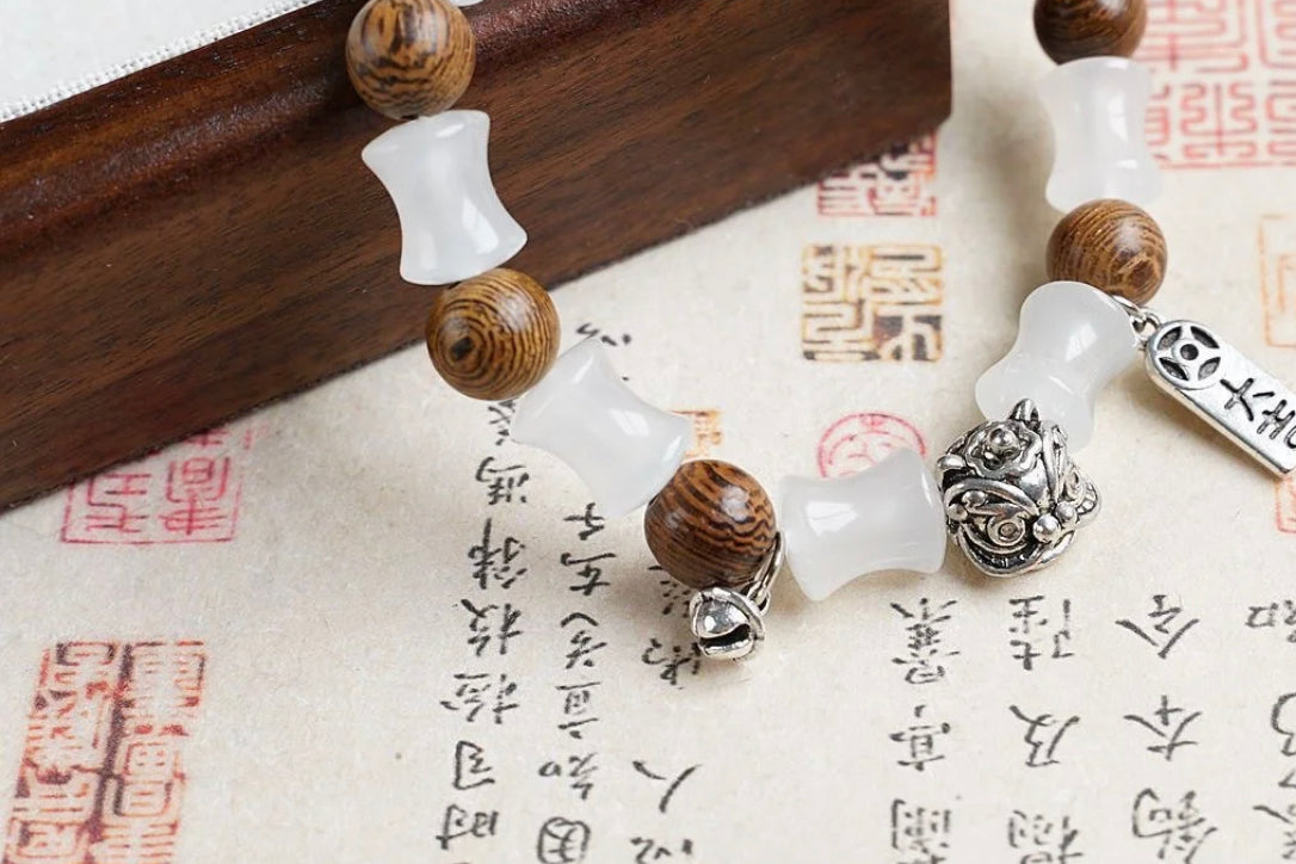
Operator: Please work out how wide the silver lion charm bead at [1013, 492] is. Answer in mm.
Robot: approx. 10 millimetres
